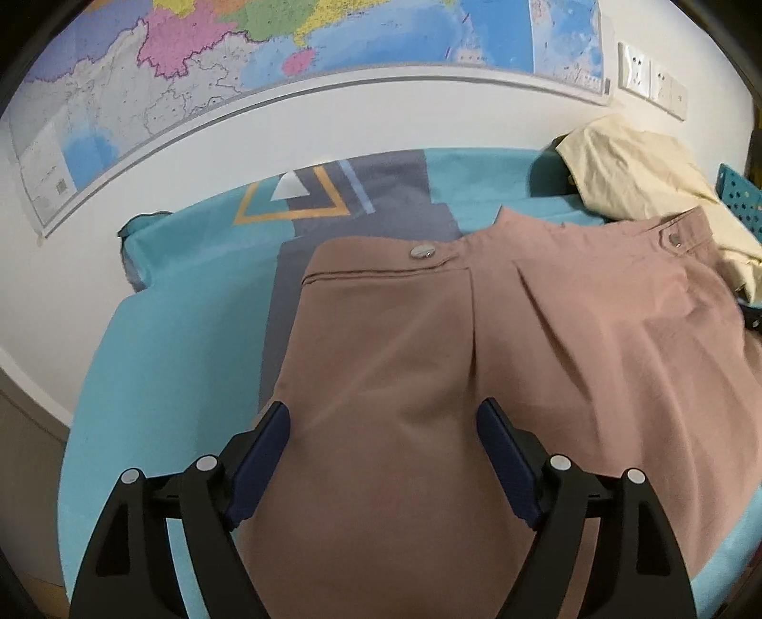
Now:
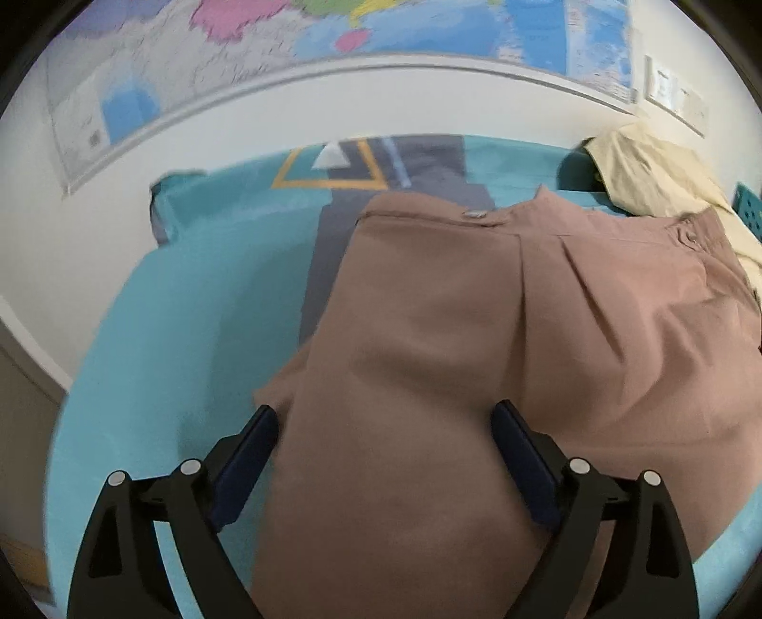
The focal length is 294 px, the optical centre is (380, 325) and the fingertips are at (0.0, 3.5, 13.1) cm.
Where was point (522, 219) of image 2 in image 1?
[477, 249]
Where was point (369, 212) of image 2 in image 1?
[313, 271]
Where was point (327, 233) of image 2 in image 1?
[286, 273]
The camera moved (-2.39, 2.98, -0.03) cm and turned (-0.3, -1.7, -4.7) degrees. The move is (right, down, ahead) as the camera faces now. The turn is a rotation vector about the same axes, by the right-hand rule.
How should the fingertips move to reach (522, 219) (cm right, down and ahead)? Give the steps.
Same point in image 1: (477, 249)
Lens distortion: too large to triangulate
Depth by eye ≈ 16.0 cm
Right of the camera ≈ 8.9 cm
Down from the camera ≈ -6.6 cm
From the fingertips = (right, down, depth) - fingertips = (8.9, -6.6, 16.0) - (0.0, 3.5, 13.1) = (8.9, -10.1, 2.9) cm
Is that point where the fingertips would close? no
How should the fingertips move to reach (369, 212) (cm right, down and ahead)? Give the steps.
Same point in image 1: (313, 271)
Lens distortion: small
With the camera's turn undone = (313, 271) rotated by (0.3, 1.7, 4.7) degrees = (327, 265)
Parallax in y = 265 - 212 = 53 px
Pixels from centre = 265 - 325 = -60 px
Depth = (focal length * move down - pixels from centre * move ahead) / parallax = (294 * 2.98 - (-60) * (-0.03)) / 53 = (876.12 - 1.8) / 53 = 874.32 / 53 = 16.5 cm
Right of the camera ≈ -0.6 cm
Down from the camera ≈ -6.7 cm
From the fingertips = (right, down, depth) - fingertips = (-0.6, -6.7, 16.5) - (0.0, 3.5, 13.1) = (-0.6, -10.2, 3.4) cm
Is that point where the fingertips would close? no
